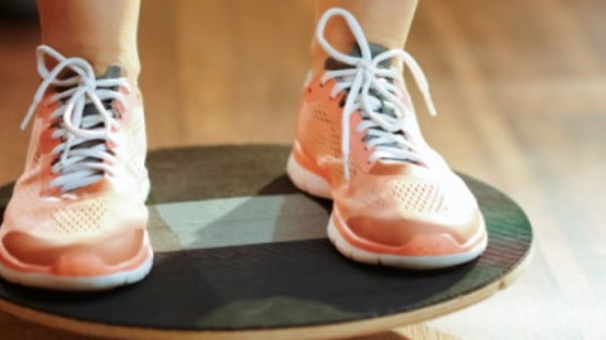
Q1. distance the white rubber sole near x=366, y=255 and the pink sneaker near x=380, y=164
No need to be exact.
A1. ~6 cm.

